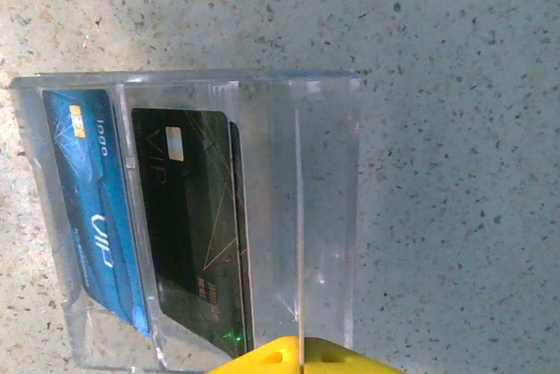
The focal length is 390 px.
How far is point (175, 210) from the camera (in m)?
0.137
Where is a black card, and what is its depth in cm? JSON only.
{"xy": [185, 149], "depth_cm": 12.5}
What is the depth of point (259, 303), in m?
0.191
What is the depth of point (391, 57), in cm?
16.4
